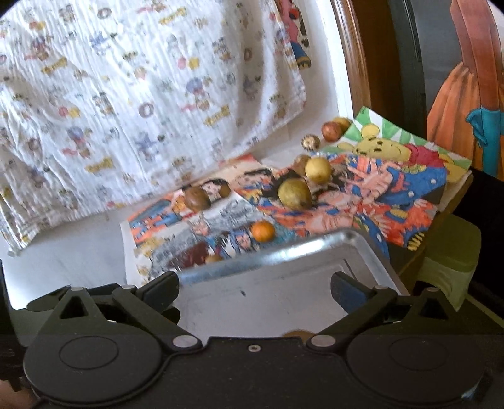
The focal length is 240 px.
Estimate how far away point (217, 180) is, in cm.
60.0
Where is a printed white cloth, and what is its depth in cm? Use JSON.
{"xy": [125, 100], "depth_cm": 41.7}
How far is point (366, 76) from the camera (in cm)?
54.3
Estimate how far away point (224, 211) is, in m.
0.470
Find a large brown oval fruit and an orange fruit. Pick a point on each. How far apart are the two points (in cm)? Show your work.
Large brown oval fruit: at (294, 195), depth ≈ 38.8 cm
Orange fruit: at (263, 230), depth ≈ 36.1 cm
Offset across the image ≈ 7.8 cm
Depth offset = 38.8 − 36.1 = 2.7 cm
Straight-line distance = √(offset across the image² + depth offset²) = √(7.8² + 2.7²) = 8.3 cm
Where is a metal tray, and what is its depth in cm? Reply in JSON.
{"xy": [275, 291], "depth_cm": 28.5}
